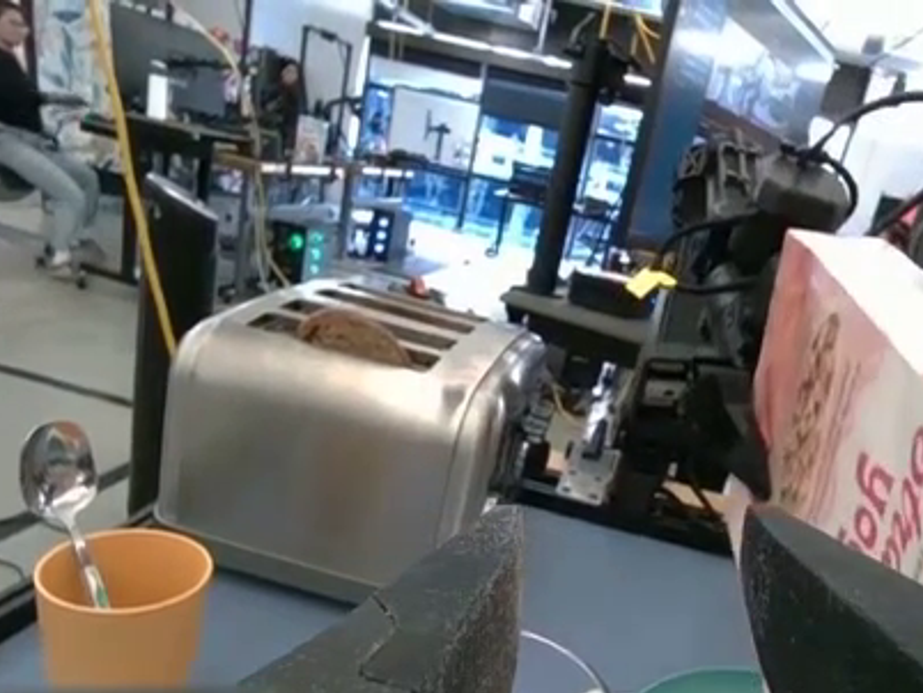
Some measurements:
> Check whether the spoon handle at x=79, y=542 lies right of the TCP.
no
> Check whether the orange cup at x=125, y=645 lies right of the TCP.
no
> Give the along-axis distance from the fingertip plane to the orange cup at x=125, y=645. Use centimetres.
Something like 20.3 centimetres.
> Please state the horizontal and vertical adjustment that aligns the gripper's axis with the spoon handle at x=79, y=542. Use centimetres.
It's 27.3 centimetres to the left and 13.9 centimetres down in the gripper's frame.
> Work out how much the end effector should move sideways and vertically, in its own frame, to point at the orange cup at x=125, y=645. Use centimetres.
To line the gripper up with the orange cup at x=125, y=645 in its own frame, it should move 23.0 centimetres to the left and 17.1 centimetres down.
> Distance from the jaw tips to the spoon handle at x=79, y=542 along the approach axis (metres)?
Something like 0.248 metres.
